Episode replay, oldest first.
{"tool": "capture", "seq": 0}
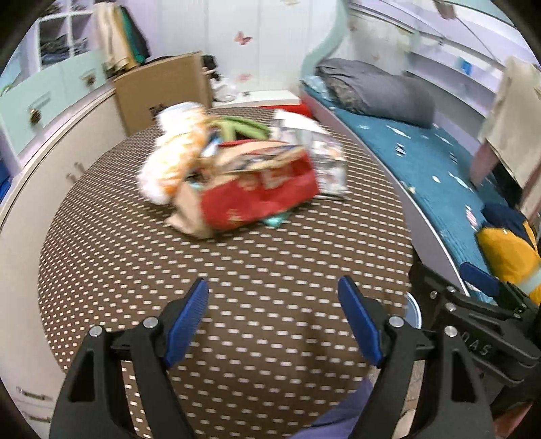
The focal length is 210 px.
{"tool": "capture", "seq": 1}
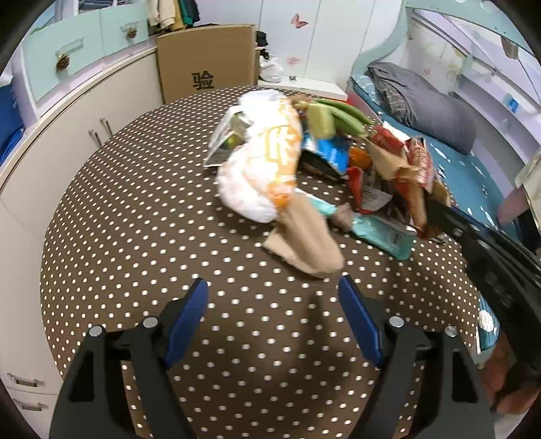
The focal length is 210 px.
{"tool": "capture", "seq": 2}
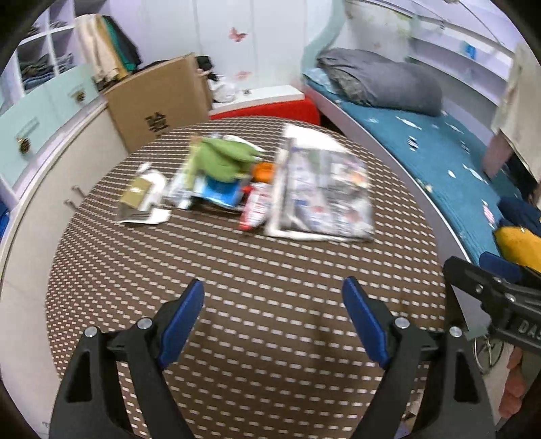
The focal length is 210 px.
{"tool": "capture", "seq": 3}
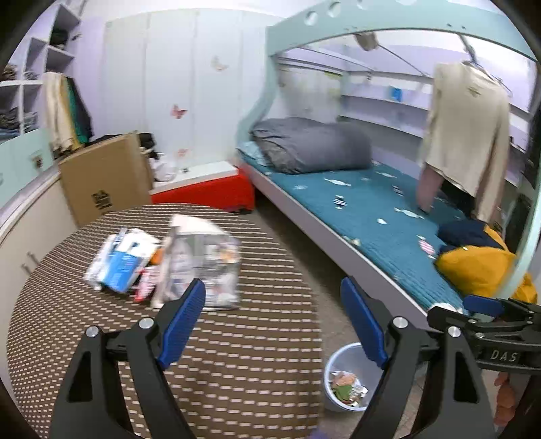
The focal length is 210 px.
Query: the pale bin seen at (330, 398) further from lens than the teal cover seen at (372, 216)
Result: No
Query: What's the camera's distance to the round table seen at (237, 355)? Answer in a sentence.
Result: I'd estimate 6.7 inches.
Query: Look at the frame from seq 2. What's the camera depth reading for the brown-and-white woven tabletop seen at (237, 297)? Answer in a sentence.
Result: The camera is 6.6 inches from the brown-and-white woven tabletop seen at (237, 297).
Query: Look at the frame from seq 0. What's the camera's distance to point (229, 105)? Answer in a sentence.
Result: Its depth is about 49.1 inches.
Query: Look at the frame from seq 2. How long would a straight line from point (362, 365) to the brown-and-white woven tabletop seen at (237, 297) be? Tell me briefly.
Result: Around 4.7 inches, point to point.
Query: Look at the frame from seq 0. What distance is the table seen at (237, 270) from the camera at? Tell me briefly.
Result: Maybe 7.0 inches.
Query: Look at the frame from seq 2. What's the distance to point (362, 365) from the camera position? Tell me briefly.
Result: Around 4.9 inches.
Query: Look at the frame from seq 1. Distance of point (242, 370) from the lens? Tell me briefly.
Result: Looks like 4.3 inches.
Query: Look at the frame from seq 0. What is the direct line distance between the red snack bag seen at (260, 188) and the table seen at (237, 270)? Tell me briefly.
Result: Just about 3.0 inches.
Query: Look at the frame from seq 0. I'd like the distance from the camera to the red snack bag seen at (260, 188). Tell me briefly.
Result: About 7.3 inches.
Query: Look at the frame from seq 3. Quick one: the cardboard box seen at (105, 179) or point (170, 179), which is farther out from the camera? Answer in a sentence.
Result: It would be point (170, 179).
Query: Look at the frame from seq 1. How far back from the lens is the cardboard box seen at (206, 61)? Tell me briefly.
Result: Somewhere near 26.2 inches.
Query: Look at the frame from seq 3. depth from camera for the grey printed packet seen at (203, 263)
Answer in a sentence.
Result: It's 9.8 inches away.
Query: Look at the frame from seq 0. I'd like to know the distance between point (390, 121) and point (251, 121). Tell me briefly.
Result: 52.8 inches
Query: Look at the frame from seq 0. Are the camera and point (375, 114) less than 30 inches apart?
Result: No
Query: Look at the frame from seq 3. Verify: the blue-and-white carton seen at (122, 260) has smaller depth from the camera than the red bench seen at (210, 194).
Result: Yes
